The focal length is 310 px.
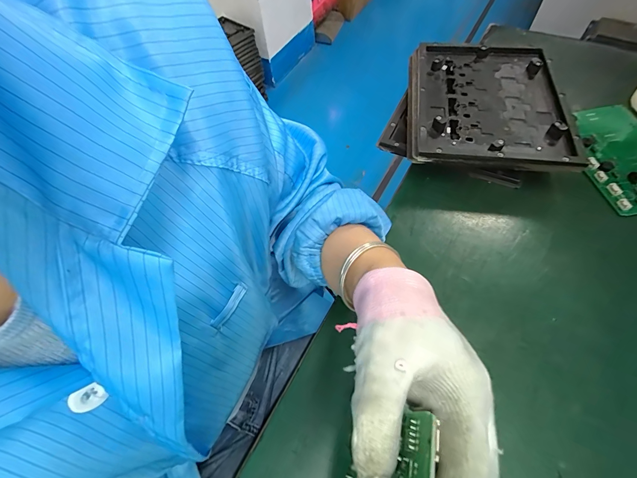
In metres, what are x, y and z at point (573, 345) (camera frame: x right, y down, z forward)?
(0.251, 0.105, 0.308)

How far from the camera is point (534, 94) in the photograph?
425 mm

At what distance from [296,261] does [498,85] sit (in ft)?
1.297

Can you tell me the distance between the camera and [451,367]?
0.152 m

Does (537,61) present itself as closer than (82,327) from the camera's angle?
No

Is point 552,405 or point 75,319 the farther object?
point 552,405

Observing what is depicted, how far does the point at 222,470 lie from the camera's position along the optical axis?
37.1 centimetres

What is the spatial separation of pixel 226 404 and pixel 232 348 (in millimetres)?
47

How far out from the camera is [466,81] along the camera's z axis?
1.488 feet

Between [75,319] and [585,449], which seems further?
[585,449]

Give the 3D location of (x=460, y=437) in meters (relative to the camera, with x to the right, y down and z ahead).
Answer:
(0.060, 0.084, 0.132)

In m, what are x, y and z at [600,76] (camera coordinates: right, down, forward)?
(0.507, -0.292, 0.563)

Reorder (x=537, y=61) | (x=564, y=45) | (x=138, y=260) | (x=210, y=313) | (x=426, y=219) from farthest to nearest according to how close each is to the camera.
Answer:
(x=564, y=45)
(x=537, y=61)
(x=426, y=219)
(x=210, y=313)
(x=138, y=260)

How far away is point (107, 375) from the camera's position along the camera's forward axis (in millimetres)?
141

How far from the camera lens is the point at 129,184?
0.122m

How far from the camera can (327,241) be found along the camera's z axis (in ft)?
0.887

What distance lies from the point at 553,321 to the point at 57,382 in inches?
15.89

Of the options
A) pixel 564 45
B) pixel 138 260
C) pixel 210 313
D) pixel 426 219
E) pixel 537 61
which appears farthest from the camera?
pixel 564 45

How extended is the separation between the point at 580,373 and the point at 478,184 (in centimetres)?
23.8

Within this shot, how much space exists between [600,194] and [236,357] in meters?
0.474

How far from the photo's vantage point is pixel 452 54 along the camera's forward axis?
1.567 feet

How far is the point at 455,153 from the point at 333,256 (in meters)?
0.222

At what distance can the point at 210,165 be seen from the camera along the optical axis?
183mm
